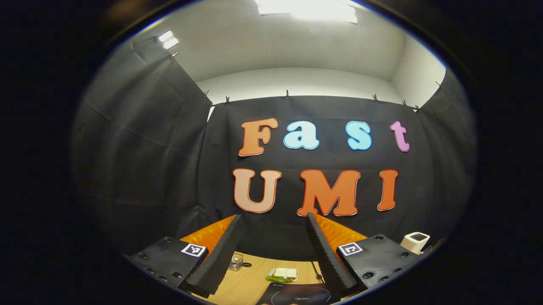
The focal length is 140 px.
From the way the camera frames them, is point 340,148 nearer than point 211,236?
No

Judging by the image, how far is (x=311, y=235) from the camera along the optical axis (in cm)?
10.4

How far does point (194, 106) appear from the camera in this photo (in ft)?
2.341

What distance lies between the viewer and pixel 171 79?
0.462m

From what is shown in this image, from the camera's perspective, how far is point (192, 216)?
0.657 metres

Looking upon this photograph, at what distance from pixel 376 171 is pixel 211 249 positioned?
0.877 metres

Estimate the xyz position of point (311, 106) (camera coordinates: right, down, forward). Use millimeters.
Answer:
(261, -347, 803)

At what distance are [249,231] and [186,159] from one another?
611 millimetres

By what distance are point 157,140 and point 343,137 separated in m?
0.992

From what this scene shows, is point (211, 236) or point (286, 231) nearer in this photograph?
point (211, 236)

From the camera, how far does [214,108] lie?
0.885 metres

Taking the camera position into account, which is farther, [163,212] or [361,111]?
[361,111]

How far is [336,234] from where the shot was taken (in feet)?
0.272

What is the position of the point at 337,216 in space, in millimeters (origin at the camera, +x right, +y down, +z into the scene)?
(368, 397, 615)

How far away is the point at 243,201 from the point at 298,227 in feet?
1.187

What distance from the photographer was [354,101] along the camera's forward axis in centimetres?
76.5

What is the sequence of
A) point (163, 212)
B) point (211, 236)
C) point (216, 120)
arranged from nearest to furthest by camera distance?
point (211, 236), point (163, 212), point (216, 120)

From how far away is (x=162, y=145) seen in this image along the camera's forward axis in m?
0.504

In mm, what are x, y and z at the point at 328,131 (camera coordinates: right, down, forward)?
(334, -146, 739)

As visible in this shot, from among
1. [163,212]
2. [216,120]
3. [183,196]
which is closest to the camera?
[163,212]

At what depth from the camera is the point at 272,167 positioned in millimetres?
746

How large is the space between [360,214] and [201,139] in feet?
3.710

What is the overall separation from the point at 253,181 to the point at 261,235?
1.253 feet
